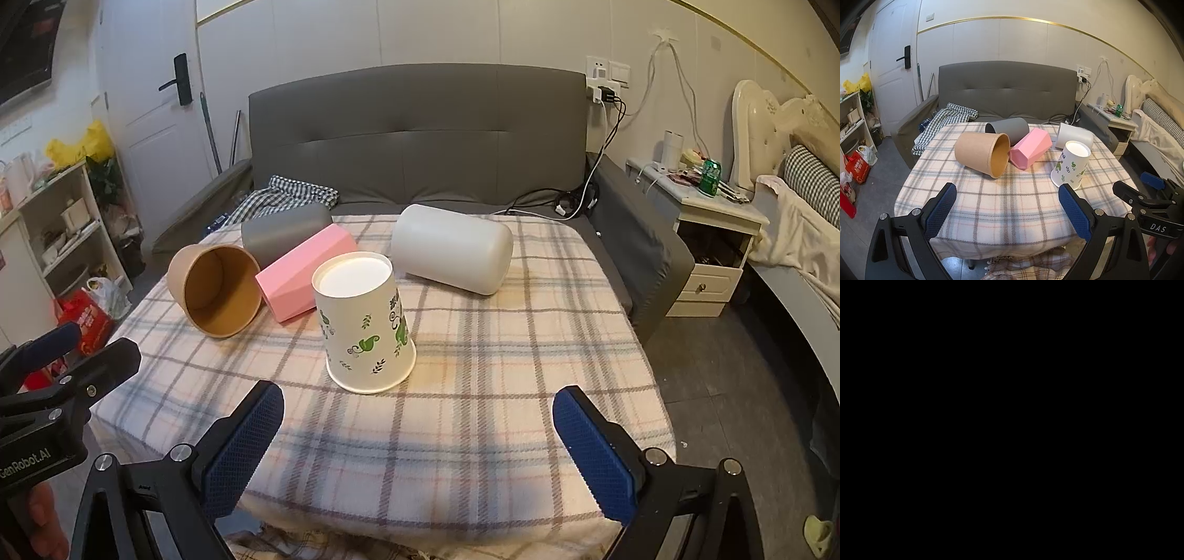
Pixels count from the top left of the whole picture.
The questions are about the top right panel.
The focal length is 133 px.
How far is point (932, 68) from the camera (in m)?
0.903
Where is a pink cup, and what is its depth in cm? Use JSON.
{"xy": [1030, 148], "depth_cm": 26.7}
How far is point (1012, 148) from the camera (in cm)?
27.6
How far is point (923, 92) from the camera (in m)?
1.026
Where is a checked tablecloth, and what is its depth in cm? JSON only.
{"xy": [990, 204], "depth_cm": 21.0}
